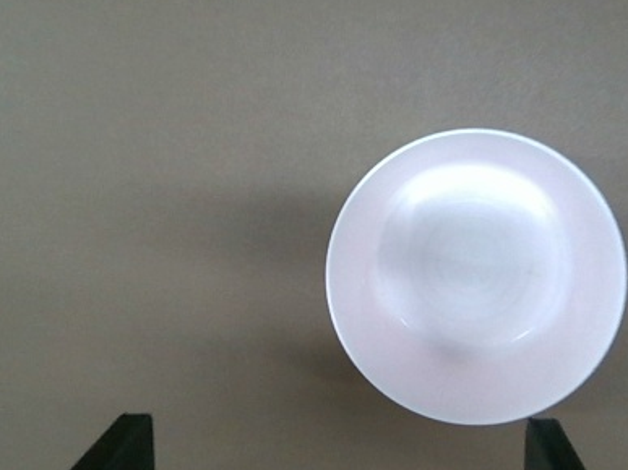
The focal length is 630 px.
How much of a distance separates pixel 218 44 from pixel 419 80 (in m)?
0.101

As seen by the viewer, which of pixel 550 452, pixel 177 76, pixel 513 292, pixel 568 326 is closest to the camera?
pixel 550 452

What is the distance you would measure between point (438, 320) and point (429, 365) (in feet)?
0.078

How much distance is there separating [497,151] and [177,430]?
21.5 centimetres

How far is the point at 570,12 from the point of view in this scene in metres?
0.274

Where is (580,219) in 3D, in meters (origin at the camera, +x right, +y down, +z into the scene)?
(0.118, -0.007, 0.268)

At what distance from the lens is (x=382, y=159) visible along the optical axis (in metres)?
0.301

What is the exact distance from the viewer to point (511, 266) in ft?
0.961

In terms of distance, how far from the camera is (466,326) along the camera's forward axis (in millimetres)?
301

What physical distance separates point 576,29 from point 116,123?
230 mm

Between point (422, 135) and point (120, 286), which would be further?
point (120, 286)

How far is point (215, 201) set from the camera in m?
0.320

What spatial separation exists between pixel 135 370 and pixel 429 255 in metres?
0.163

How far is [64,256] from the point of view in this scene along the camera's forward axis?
13.41 inches

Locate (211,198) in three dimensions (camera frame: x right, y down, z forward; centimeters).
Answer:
(-5.0, -1.9, 32.1)

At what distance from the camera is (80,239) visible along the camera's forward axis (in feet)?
1.107

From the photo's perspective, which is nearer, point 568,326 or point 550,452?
point 550,452

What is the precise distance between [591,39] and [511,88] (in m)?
0.043

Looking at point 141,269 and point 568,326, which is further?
point 141,269

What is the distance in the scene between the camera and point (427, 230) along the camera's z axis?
0.299 m

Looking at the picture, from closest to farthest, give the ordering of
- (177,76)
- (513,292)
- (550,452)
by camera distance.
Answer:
(550,452) < (513,292) < (177,76)

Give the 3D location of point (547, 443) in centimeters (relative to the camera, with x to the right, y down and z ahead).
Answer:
(5.0, 4.4, 13.1)

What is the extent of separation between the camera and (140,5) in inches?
12.43
